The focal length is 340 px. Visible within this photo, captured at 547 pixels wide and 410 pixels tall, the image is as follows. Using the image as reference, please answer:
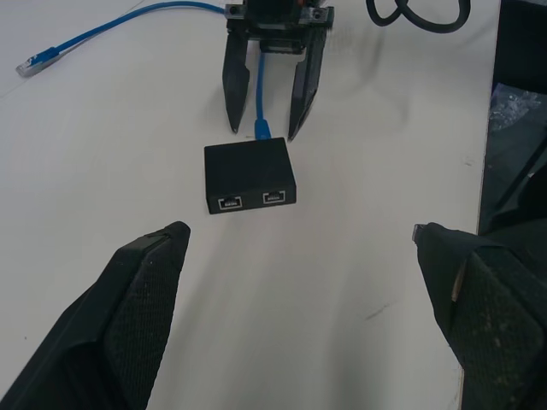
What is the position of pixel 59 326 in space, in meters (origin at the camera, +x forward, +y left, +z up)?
(0.060, 0.039, -0.022)

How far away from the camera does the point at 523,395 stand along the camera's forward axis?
5.8cm

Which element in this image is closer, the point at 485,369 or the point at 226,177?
the point at 485,369

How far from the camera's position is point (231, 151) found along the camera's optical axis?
227mm

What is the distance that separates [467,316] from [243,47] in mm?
231

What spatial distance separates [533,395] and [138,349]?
0.071 m

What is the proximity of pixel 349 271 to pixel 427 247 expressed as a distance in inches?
4.02

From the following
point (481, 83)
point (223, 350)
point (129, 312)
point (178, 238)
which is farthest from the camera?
point (481, 83)

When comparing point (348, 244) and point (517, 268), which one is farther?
point (348, 244)

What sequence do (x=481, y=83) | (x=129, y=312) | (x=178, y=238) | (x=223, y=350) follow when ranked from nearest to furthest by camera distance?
(x=129, y=312) → (x=178, y=238) → (x=223, y=350) → (x=481, y=83)

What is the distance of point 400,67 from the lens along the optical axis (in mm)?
292

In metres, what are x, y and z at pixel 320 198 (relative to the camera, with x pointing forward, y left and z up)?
(0.217, -0.029, 0.005)

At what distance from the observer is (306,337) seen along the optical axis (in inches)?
6.82

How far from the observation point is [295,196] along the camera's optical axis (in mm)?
214

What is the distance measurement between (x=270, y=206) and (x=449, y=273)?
0.144m

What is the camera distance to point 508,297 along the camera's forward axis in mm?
62

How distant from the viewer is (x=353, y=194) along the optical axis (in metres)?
0.218

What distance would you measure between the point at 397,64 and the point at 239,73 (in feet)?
0.478

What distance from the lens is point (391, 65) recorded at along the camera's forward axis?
0.293 metres

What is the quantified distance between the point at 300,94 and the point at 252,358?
16.7 centimetres

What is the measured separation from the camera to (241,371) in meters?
0.166

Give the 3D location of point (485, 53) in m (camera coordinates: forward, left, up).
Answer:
(0.306, -0.195, 0.142)
